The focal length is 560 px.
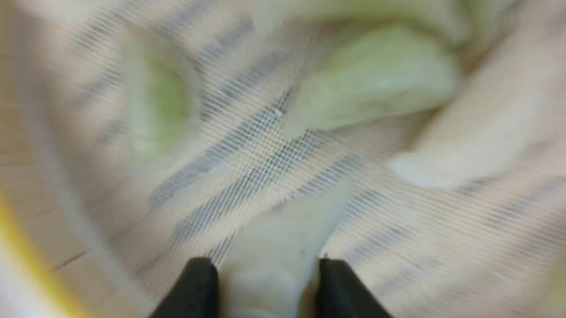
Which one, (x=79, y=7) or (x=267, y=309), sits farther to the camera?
(x=79, y=7)

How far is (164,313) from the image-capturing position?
90 mm

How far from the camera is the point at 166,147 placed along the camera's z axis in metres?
0.18

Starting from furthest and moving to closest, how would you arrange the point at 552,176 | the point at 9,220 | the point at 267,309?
the point at 552,176, the point at 9,220, the point at 267,309

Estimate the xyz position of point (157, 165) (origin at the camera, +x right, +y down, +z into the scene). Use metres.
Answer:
(-0.042, 0.002, 0.188)

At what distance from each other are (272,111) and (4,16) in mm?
91

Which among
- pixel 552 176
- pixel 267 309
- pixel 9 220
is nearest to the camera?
pixel 267 309

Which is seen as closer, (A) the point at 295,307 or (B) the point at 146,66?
(A) the point at 295,307

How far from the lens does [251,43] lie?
7.05 inches

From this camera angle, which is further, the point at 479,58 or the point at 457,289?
the point at 457,289

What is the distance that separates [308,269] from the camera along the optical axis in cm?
10.9

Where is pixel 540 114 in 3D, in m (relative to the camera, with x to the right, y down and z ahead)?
(0.074, -0.013, 0.167)

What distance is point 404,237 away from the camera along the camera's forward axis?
0.19 meters

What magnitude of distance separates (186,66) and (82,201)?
0.186 feet

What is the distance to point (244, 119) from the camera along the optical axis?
0.612ft

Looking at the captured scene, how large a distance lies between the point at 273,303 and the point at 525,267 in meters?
0.12

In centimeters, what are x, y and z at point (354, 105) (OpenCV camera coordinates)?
(2.2, -1.6, 17.0)

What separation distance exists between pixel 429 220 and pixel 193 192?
79mm

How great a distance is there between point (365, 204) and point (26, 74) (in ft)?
0.39

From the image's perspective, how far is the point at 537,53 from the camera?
0.551 ft

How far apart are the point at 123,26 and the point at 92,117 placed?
0.103 ft

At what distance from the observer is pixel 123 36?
17.9 cm

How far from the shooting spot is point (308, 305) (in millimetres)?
107
